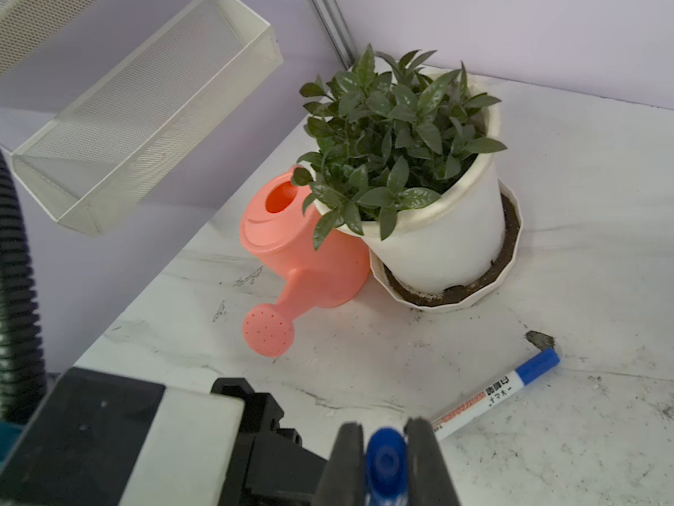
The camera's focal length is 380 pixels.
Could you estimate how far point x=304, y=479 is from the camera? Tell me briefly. It's about 16.0 cm away.
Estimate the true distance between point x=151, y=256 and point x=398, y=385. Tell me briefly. My estimate is 50.0 cm.
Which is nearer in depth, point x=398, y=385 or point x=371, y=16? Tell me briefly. Point x=398, y=385 is in front.
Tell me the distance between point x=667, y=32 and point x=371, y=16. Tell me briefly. Looks like 42.3 cm.
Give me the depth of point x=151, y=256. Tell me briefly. 67.9 cm, roughly.
